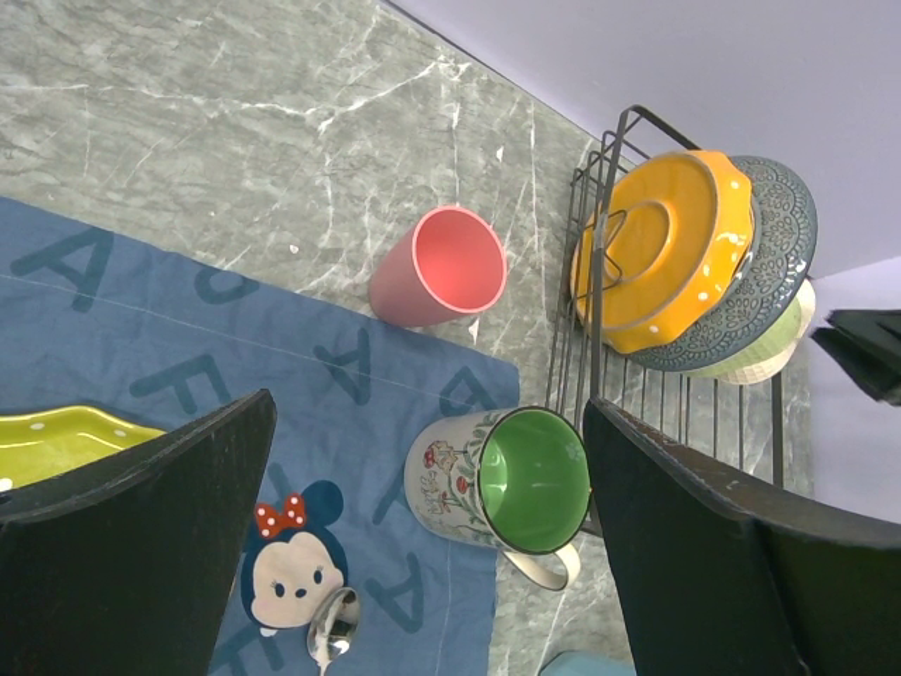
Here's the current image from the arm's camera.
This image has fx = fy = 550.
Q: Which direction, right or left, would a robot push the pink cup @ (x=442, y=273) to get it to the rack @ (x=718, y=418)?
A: Right
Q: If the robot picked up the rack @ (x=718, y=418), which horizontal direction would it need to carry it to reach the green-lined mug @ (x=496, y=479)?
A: Left
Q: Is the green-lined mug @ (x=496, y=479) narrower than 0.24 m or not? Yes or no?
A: Yes
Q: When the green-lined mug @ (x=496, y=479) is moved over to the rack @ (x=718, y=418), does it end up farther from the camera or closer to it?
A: Farther
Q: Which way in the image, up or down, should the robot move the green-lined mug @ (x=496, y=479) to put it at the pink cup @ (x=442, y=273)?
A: Up
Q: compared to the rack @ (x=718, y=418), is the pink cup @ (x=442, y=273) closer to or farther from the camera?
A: Closer
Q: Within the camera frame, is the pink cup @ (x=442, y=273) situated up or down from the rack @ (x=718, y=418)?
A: Up
